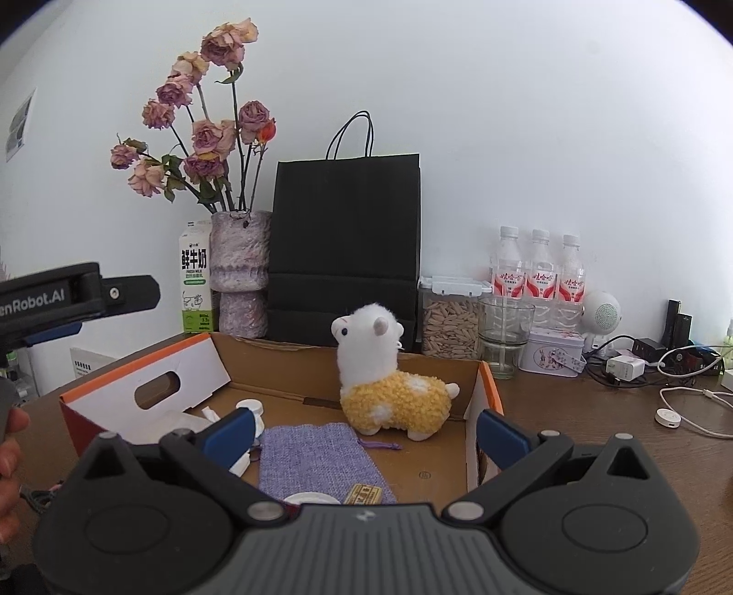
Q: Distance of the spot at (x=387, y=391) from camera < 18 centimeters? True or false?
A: false
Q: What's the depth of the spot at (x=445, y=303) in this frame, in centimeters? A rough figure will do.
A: 52
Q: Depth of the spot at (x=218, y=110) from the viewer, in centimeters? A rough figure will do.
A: 62
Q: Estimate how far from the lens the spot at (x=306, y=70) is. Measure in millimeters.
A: 567
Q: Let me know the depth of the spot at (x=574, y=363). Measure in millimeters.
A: 462
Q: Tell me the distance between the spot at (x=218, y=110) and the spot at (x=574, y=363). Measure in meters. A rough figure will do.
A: 0.90
